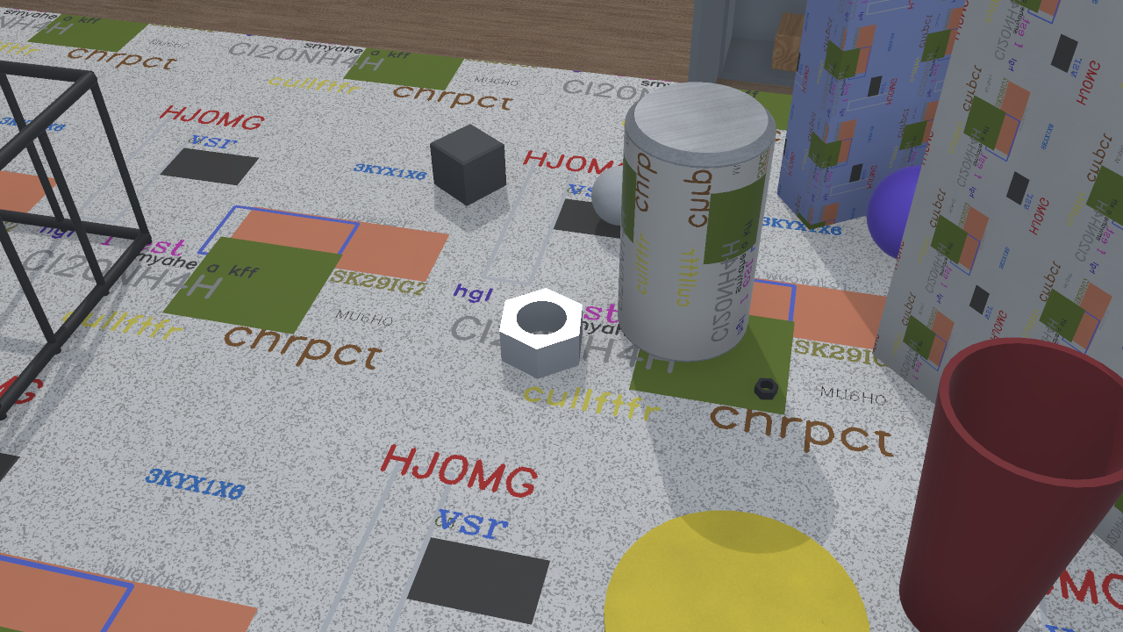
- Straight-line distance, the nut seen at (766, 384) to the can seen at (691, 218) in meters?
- 0.099 m
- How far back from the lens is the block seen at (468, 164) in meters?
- 0.597 m
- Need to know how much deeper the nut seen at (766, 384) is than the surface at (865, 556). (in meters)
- 0.070 m
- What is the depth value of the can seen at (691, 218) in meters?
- 0.454 m
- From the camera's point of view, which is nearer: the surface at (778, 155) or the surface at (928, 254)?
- the surface at (928, 254)
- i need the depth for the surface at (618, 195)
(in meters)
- 0.576 m
